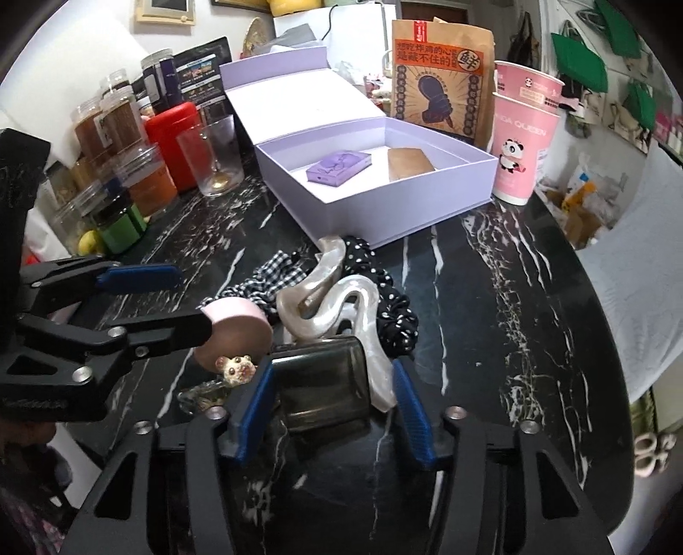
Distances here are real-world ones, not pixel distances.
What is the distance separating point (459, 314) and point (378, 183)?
0.648 ft

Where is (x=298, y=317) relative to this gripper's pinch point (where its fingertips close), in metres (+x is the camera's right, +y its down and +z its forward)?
(-0.021, -0.023, 0.008)

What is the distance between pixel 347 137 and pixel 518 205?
26.5cm

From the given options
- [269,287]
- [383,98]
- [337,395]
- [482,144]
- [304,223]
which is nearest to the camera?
[337,395]

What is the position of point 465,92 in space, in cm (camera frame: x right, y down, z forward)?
(17.8, -27.5, 25.3)

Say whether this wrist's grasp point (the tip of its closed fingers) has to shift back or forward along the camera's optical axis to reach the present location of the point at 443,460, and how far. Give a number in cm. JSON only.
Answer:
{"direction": "back", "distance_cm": 6.9}

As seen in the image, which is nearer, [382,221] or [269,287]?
[269,287]

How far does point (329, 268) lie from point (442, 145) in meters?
0.264

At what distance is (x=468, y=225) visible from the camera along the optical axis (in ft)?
0.778

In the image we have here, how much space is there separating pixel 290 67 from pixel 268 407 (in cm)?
57.0

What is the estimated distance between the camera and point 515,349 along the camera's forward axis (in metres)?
0.147

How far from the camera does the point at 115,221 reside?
0.818 ft

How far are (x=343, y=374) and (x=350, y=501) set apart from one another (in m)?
0.072

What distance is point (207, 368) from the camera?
0.441ft

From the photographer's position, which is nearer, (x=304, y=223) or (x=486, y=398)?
(x=486, y=398)

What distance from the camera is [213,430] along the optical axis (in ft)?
0.215

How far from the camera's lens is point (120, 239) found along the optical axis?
10.54 inches

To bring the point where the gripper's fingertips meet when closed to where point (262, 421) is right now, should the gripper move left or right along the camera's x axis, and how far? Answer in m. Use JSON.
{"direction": "left", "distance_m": 0.028}

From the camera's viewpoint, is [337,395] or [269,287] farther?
[269,287]

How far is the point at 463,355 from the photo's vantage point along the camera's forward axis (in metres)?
0.152

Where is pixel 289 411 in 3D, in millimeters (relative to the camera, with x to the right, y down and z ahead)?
(-22, 56, 112)

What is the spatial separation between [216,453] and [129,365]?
57 mm

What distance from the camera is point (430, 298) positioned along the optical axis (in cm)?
18.4

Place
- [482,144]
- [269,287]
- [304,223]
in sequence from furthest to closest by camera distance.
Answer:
[482,144] → [304,223] → [269,287]

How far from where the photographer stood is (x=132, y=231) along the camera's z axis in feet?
0.909

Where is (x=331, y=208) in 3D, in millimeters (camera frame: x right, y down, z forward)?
(-3, -58, 177)

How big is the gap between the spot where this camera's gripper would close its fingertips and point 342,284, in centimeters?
4.7
